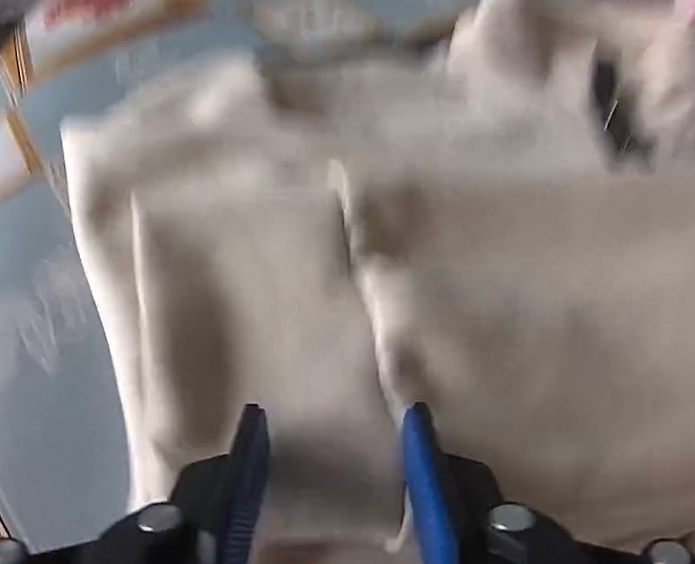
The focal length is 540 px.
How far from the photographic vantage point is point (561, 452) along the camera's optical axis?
14.6 centimetres

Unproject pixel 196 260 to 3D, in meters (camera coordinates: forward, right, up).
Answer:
(0.159, -0.046, 0.007)

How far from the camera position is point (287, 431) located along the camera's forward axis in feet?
0.444

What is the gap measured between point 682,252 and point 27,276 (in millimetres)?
274

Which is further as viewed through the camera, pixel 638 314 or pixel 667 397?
pixel 638 314

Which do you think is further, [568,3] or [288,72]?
[568,3]

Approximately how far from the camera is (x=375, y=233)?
174 mm

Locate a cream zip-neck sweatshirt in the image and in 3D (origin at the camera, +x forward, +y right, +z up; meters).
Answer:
(552,292), at (0.181, 0.073, -0.004)

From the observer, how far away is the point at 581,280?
0.189m

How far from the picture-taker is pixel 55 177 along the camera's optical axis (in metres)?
0.196

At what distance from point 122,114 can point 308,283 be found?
115 mm

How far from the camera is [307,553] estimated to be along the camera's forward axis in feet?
0.398

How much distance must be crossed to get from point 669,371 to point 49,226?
0.242m

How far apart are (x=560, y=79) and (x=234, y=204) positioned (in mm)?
203

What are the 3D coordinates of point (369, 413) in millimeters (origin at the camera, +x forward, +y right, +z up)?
(140, 6, -35)

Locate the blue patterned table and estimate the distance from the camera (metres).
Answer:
[19,311], 0.162 metres

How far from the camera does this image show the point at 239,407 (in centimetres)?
13.8

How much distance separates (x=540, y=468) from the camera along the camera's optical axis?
5.62 inches

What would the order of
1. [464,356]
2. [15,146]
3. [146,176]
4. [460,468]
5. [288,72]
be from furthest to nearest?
[288,72] → [15,146] → [146,176] → [464,356] → [460,468]
